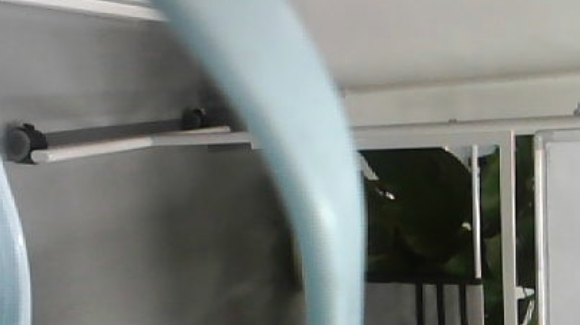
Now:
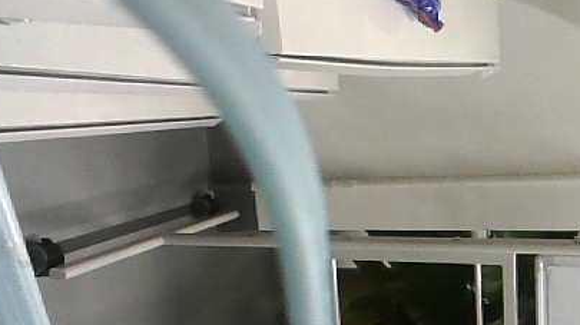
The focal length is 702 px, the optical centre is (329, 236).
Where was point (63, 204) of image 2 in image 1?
[46, 93]
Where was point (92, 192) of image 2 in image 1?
[77, 87]
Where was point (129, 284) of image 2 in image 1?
[117, 189]
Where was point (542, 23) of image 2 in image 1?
out of view
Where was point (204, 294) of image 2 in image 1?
[195, 213]
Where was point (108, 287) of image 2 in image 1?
[94, 187]
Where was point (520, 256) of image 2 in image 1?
[519, 139]
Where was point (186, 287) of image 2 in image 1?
[177, 202]
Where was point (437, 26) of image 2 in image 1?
out of view
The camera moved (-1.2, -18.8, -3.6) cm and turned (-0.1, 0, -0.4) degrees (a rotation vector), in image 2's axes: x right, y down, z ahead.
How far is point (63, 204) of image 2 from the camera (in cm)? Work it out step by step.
In image 1: (46, 93)
Lens distortion: small
With the camera's turn undone = (46, 93) rotated by (0.1, 0, 0.4) degrees = (47, 90)
Parallax in y = 90 - 204 = -114 px
Pixels from centre = 90 - 236 = -146 px
Depth = (focal length * move down - pixels from centre * move ahead) / parallax = (702 * (-18.8) - (-146) * (-3.6)) / (-114) = (-13197.6 - 525.6) / (-114) = -13723.2 / (-114) = 120.4 cm
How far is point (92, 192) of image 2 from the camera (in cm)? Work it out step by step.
In image 1: (77, 87)
Lens distortion: small
With the camera's turn undone = (77, 87) rotated by (0.1, 0, 0.4) degrees = (78, 84)
Parallax in y = 84 - 192 = -108 px
Pixels from centre = 84 - 236 = -152 px
Depth = (focal length * move down - pixels from centre * move ahead) / parallax = (702 * (-18.8) - (-152) * (-3.6)) / (-108) = (-13197.6 - 547.2) / (-108) = -13744.8 / (-108) = 127.3 cm
